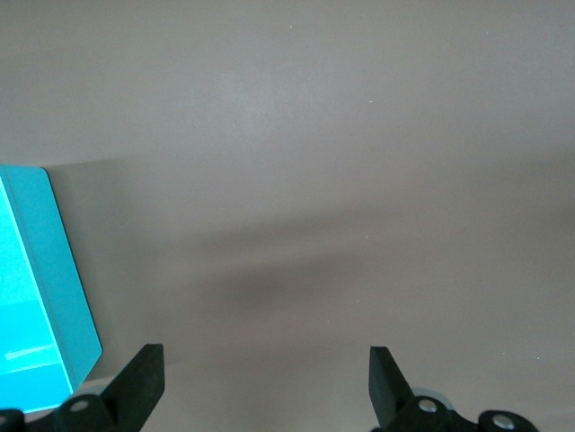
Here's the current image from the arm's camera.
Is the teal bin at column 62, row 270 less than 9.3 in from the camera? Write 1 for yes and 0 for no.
0

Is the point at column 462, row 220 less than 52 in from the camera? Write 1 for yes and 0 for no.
1

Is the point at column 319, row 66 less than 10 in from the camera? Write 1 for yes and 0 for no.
0

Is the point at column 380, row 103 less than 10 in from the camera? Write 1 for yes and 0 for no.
0

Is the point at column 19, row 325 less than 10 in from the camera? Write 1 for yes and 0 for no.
0

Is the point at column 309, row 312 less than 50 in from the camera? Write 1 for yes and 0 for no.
1

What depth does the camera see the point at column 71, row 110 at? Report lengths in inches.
18.9 in

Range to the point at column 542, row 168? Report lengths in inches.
21.1 in

